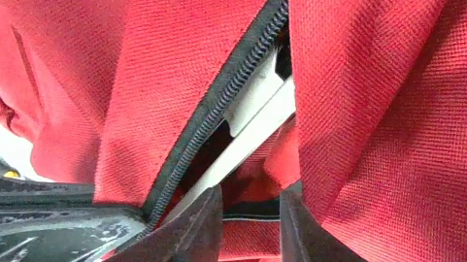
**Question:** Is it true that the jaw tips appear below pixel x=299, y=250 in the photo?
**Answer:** No.

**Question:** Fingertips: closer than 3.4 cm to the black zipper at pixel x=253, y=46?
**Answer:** No.

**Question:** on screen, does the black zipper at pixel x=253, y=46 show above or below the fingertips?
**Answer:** Above.

